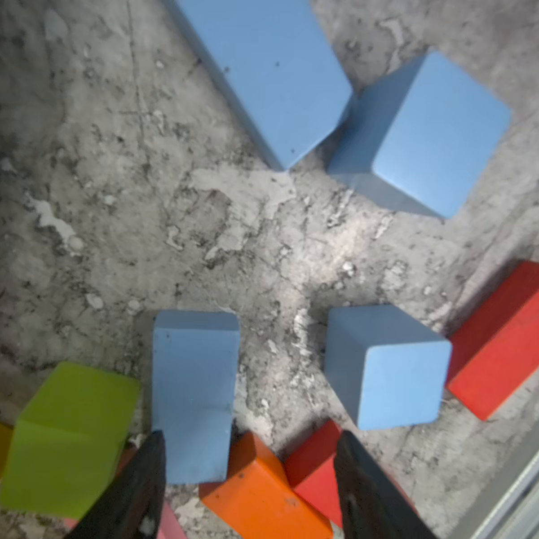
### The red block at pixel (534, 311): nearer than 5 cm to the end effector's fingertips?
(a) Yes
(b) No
(b)

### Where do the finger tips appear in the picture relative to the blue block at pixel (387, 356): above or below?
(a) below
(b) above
(a)

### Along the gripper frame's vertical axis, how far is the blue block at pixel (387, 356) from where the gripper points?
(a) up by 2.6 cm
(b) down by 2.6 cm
(a)

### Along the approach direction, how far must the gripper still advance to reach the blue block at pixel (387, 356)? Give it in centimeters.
0.9 cm

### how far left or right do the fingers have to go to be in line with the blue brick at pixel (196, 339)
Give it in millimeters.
left by 16 mm

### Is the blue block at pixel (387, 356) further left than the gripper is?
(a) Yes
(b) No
(b)

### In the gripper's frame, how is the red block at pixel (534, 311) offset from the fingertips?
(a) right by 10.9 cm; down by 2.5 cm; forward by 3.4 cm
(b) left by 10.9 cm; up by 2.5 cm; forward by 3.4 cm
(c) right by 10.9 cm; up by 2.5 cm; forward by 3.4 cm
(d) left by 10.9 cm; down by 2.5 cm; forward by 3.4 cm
(c)

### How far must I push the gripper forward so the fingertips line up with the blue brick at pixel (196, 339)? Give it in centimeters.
1.4 cm

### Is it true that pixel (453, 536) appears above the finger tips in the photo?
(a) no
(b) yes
(a)

